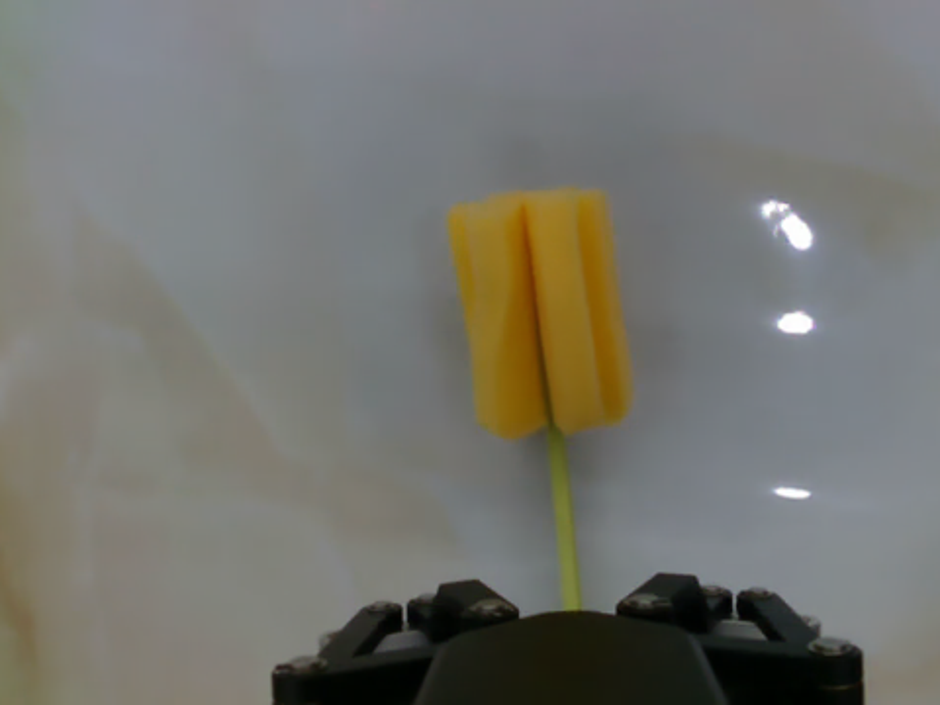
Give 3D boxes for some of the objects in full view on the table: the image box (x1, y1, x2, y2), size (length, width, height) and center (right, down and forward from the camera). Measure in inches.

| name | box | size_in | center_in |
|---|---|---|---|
| yellow sponge brush | [448, 190, 633, 609] | [4.8, 1.9, 1.9] | [1.0, 0.6, 10.9] |

